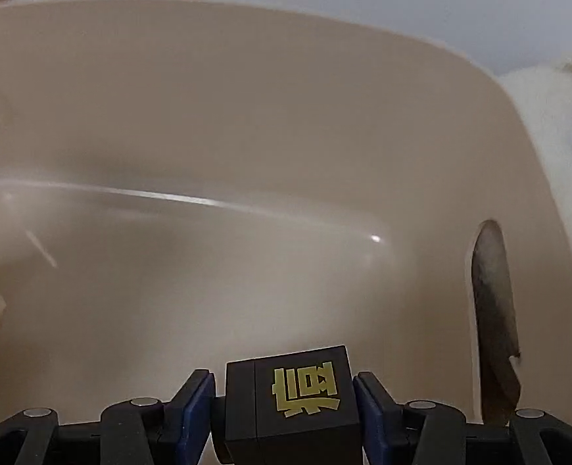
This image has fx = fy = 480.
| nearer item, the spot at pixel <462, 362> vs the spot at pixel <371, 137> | The spot at pixel <462, 362>. |
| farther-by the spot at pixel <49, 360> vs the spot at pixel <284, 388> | 7.8 cm. |
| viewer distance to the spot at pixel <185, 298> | 23.4 cm. |
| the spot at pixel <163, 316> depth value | 22.7 cm. |
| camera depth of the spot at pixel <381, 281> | 24.3 cm. |
